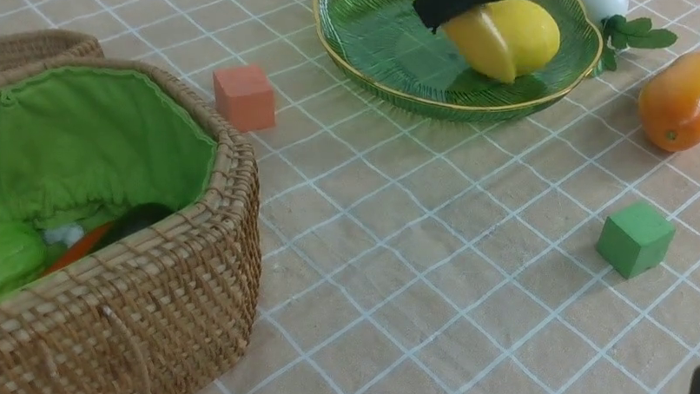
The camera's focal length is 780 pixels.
Out of the surface at [359, 279] and the surface at [65, 335], closest to the camera is the surface at [65, 335].
The distance from the surface at [359, 279] to the surface at [267, 226] is 0.080 m.
The range from the camera to the surface at [401, 95] is 0.625 m.
The camera's distance to the surface at [326, 192] comes out to 0.598 m.
The z-distance from the camera to the surface at [698, 167] is 0.645 m.
The camera sees the surface at [338, 298] at a depth of 0.522 m.
The surface at [267, 226] lies at roughly 0.566 m from the camera.
